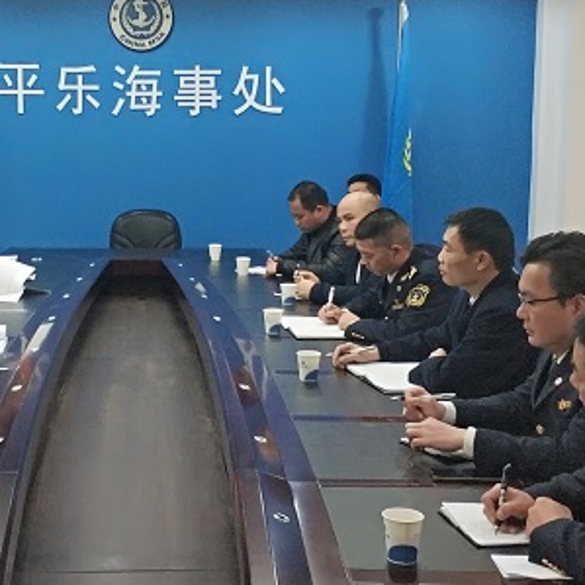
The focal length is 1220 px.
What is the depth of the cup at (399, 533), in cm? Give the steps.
Opposite edges: (403, 507), (403, 567)
True size: about 11.1 cm
Size in the image = 567 - 507 = 60 px
Depth = focal length * true size / size in the image = 1220 * 11.1 / 60 = 225.7 cm
